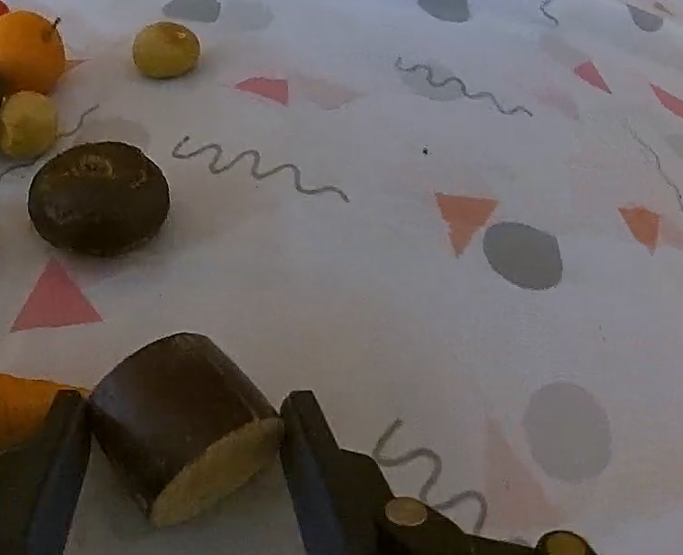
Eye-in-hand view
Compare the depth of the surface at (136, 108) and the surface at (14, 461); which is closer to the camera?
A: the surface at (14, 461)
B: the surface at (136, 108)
A

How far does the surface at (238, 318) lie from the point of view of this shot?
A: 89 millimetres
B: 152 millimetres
B

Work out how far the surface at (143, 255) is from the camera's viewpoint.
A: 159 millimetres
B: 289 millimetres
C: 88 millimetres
A

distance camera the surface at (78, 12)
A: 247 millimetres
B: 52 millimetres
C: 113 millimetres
A

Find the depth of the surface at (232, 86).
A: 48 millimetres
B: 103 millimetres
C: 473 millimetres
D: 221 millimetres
D

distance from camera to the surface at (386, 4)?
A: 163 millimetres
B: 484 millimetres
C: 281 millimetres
C

